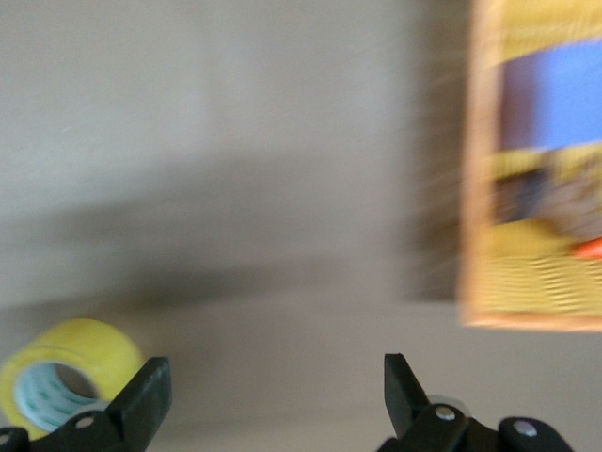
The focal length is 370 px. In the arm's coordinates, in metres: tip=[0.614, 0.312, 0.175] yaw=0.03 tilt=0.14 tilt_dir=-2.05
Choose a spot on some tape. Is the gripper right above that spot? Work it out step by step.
Tape: pixel (71, 377)
Spot straight below the gripper: (301, 250)
Error right in the picture ≈ -0.214 m
Error up in the picture ≈ -0.114 m
Picture right, in the arm's axes = (cos(yaw), sin(yaw)) = (cos(0.03), sin(0.03)) = (1.000, 0.030)
Picture up, in the arm's axes = (-sin(yaw), cos(yaw)) = (-0.030, 1.000)
Move = error right * picture right + error up * picture up = -0.214 * (1.000, 0.030) + (-0.114) * (-0.030, 1.000) = (-0.211, -0.120) m
Goal = tip + move = (0.614, 0.312) + (-0.211, -0.120) = (0.403, 0.192) m
Distance to move = sqrt((-0.211)^2 + (-0.120)^2) = 0.243 m
Lined up (within 0.02 m)? 0.243 >= 0.02, so no
